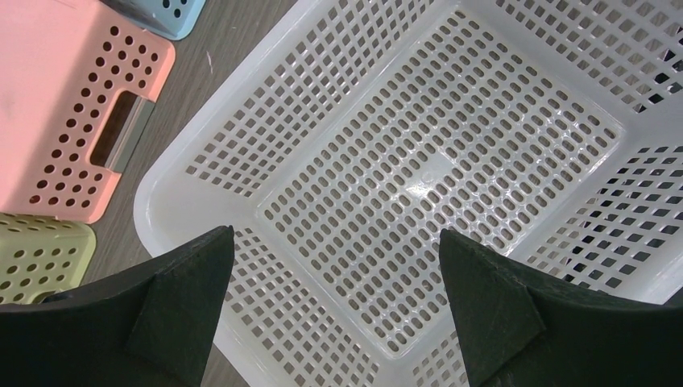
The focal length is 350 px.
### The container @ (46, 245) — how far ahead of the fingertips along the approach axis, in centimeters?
Approximately 8.5 centimeters.

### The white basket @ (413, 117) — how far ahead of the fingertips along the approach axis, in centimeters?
Approximately 17.0 centimeters.

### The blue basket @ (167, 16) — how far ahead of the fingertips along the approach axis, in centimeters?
Approximately 26.5 centimeters.

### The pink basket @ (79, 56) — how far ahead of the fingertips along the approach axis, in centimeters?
Approximately 18.5 centimeters.

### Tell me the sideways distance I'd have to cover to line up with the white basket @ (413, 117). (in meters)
0.067 meters right.

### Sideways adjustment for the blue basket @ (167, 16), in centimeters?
16.6 centimeters left.

